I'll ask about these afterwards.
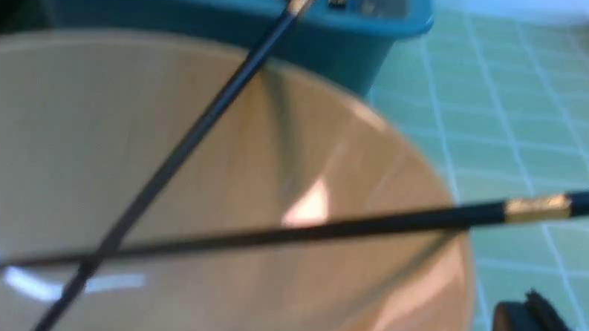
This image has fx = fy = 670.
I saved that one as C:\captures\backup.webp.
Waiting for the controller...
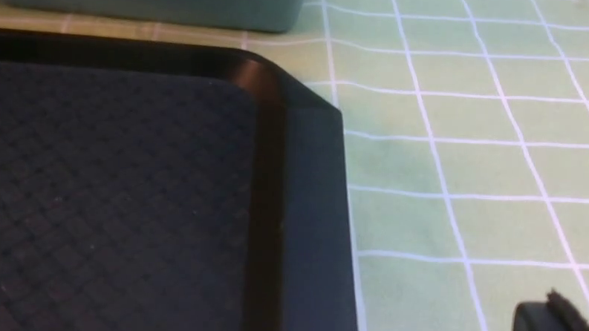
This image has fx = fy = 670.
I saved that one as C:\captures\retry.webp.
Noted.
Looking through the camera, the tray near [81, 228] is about 26 centimeters away.
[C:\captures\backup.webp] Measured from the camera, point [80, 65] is 28 centimeters away.
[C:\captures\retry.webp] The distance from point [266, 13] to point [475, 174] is 14 centimeters.
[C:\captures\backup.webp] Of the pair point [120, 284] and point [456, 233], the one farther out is point [120, 284].
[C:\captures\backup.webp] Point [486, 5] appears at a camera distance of 57 centimeters.
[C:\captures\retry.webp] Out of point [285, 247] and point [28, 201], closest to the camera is point [285, 247].
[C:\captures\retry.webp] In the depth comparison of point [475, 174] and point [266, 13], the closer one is point [475, 174].
